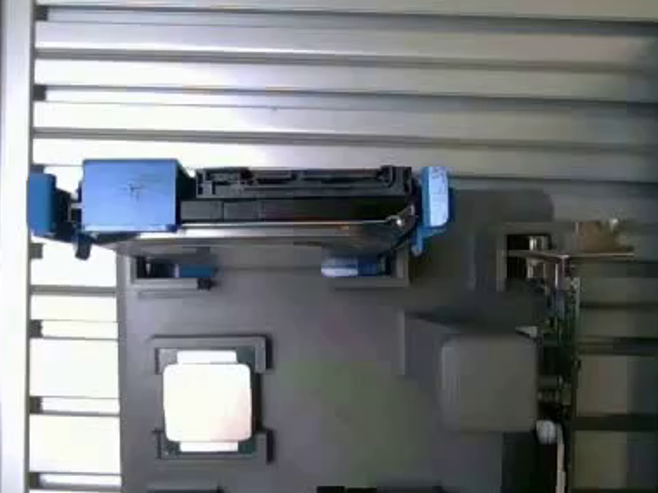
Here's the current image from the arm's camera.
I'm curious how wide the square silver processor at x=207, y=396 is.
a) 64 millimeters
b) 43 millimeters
b
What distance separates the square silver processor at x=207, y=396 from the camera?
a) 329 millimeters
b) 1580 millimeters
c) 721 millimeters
a
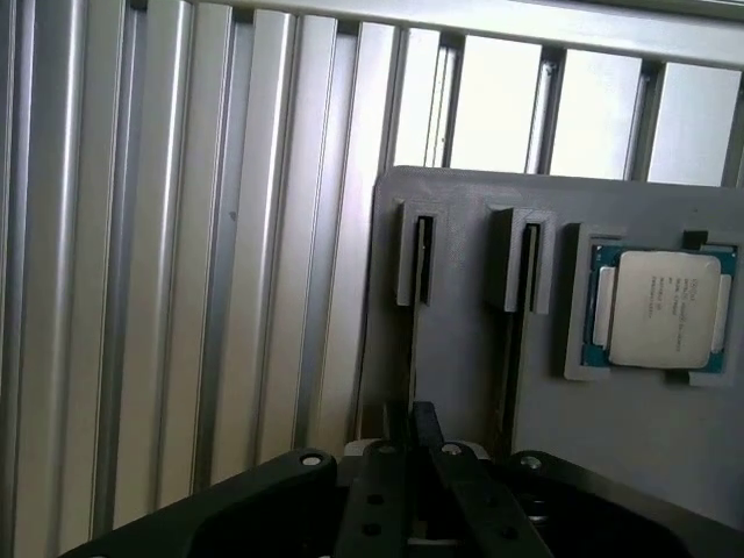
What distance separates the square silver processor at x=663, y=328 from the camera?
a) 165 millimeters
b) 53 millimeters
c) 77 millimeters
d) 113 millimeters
a
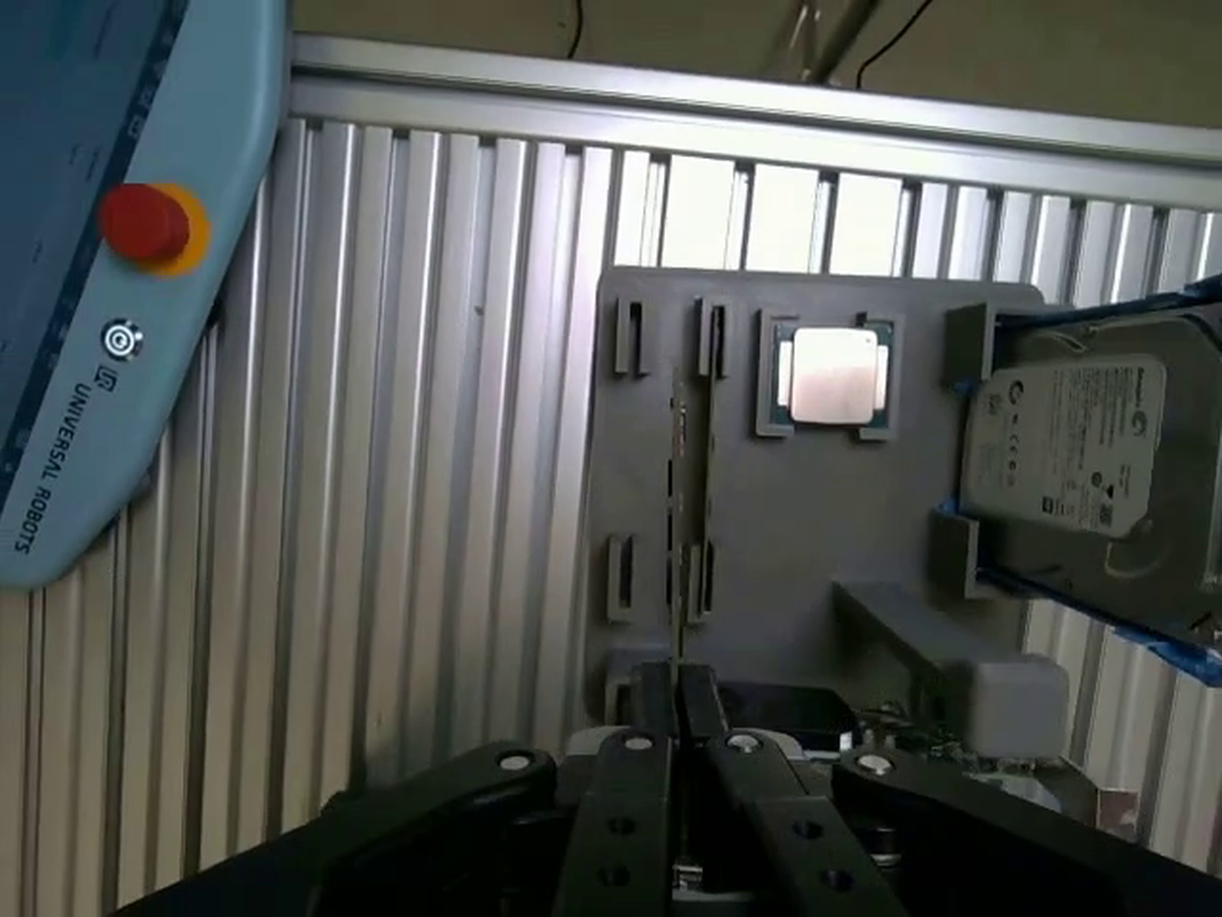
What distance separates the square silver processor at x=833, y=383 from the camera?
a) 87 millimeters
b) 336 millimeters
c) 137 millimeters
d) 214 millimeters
b
